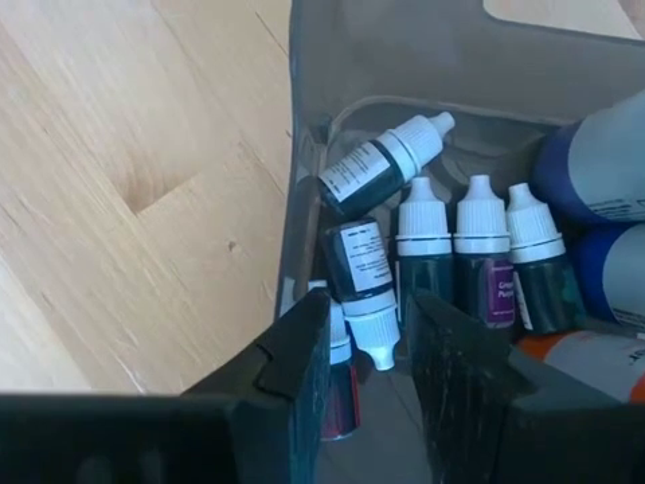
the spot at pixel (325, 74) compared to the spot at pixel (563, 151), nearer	The spot at pixel (563, 151).
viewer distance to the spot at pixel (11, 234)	0.154 meters.
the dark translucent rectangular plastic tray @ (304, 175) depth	0.154 meters.
